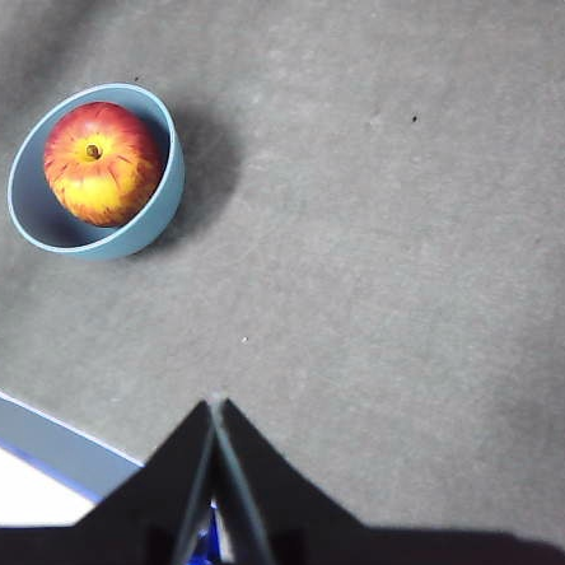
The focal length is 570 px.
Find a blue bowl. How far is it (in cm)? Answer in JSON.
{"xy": [38, 215], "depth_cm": 37.9}
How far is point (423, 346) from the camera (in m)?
0.31
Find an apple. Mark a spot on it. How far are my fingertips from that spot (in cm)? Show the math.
Where the fingertips would meet: pixel (217, 414), depth ≈ 13.4 cm
Apple: pixel (101, 153), depth ≈ 35.5 cm
Ahead = object depth - fingertip depth = 35.5 - 13.4 = 22.1 cm
Right of the fingertips ≈ -7.2 cm
Down from the fingertips ≈ -11.9 cm
Distance = √(ahead² + right² + down²) = √(22.1² + (-7.2)² + (-11.9)²) = 26.1 cm
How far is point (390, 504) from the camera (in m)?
0.29
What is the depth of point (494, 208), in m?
0.32
